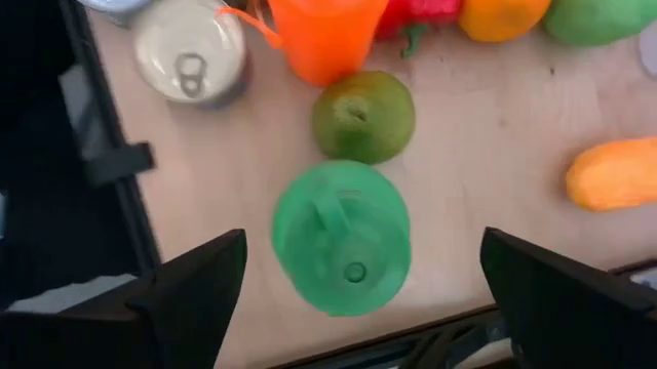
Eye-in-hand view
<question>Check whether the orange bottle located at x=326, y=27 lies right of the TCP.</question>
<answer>Nope.</answer>
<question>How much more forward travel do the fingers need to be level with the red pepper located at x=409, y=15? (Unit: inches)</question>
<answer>6.6 inches.</answer>
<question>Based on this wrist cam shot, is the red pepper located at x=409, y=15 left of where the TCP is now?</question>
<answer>Nope.</answer>
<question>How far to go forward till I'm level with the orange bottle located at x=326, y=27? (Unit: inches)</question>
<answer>4.0 inches.</answer>
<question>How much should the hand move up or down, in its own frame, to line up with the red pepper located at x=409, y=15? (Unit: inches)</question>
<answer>Up by 3.4 inches.</answer>
